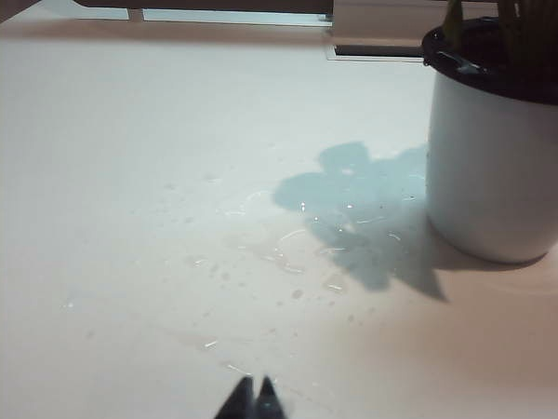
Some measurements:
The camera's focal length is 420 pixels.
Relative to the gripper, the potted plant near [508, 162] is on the right.
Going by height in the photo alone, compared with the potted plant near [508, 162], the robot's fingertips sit lower.
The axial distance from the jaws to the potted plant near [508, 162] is 0.156 m.
